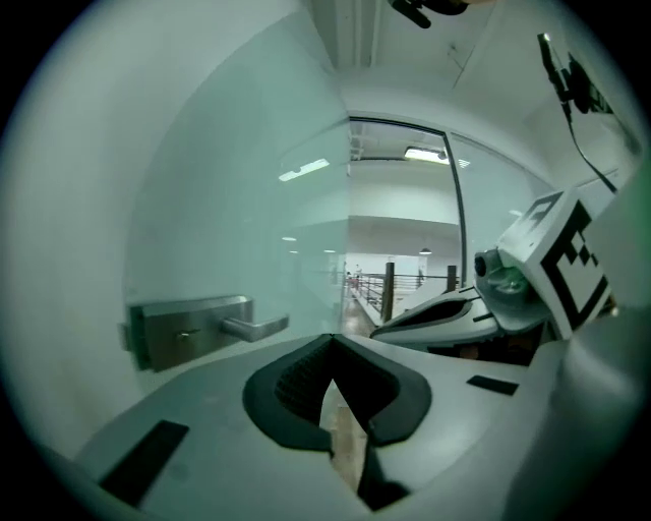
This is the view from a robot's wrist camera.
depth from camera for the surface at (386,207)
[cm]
Around 286.2 cm.
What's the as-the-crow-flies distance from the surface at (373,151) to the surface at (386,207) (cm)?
Around 116.1 cm.
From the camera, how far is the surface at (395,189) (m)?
Around 2.843 m.
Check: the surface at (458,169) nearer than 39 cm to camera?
No.
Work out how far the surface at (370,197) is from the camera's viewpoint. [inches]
Around 112.9 in.
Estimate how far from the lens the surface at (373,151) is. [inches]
Around 102.9 in.
